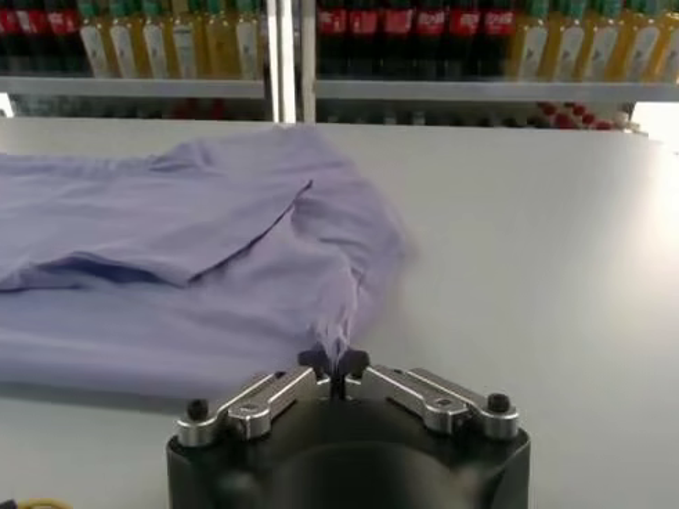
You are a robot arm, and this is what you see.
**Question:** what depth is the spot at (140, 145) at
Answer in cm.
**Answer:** Roughly 50.6 centimetres.

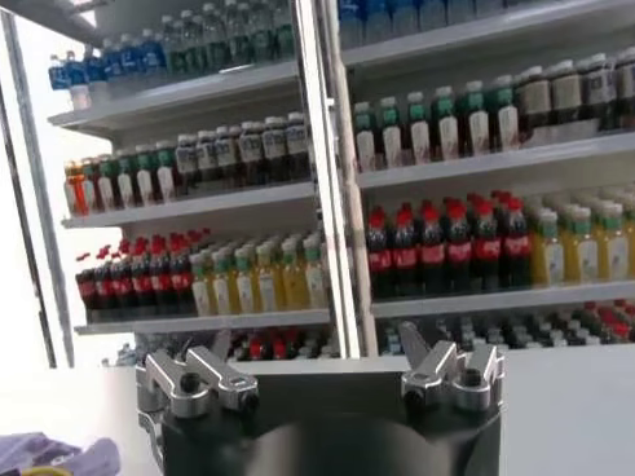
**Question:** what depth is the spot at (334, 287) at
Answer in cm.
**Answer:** Roughly 109.2 centimetres.

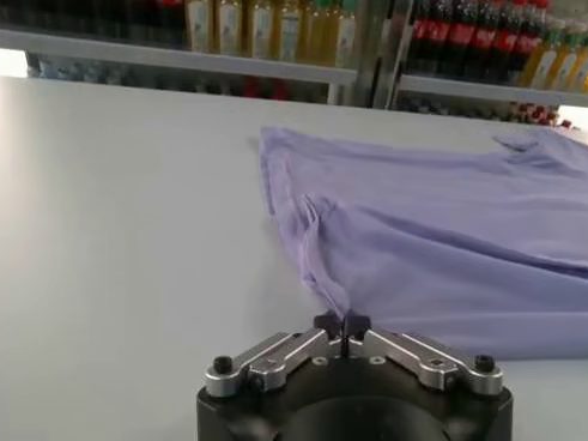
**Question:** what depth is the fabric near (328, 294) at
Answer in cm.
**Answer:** Roughly 26.0 centimetres.

